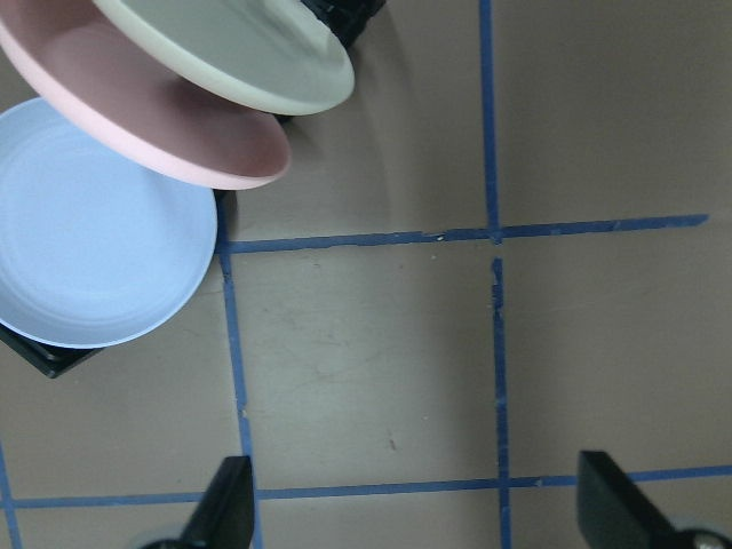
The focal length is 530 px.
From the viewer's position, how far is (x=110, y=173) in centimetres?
44.4

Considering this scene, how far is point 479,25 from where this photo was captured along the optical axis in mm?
440

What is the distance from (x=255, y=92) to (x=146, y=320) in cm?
22.3

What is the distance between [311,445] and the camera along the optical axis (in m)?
0.505

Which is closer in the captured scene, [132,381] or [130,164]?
[130,164]

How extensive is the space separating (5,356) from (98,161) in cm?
21.2

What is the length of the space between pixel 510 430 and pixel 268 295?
0.259m

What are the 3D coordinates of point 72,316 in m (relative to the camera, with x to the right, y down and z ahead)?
(-0.242, 0.032, 0.433)

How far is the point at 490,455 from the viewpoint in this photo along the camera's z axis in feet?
1.652

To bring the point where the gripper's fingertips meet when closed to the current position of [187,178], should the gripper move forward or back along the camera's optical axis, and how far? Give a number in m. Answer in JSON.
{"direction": "forward", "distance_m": 0.149}

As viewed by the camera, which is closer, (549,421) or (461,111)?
(461,111)

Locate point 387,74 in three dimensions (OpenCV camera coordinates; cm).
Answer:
(1.5, -17.0, 44.8)

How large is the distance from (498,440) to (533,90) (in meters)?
0.317

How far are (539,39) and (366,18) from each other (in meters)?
0.145

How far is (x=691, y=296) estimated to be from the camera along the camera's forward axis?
47.5cm

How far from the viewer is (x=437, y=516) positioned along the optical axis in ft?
1.689

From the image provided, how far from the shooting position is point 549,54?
44.3 cm

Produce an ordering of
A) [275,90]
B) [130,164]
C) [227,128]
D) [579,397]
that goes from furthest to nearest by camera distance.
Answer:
[579,397], [130,164], [227,128], [275,90]

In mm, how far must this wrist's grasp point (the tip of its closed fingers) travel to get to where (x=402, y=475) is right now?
373

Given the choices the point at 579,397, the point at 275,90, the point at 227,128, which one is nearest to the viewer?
the point at 275,90

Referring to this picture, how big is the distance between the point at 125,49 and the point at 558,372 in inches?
17.04

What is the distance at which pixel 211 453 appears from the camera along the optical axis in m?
0.507

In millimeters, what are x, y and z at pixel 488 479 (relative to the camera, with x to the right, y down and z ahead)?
(115, 194, 508)

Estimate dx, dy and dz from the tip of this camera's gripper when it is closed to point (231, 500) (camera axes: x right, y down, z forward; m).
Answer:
(-0.045, -0.004, -0.035)

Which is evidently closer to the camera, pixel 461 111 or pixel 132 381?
pixel 461 111

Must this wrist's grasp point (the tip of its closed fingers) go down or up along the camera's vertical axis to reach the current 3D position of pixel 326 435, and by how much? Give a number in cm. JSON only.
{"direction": "down", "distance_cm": 9.3}

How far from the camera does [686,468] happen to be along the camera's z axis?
1.651 ft
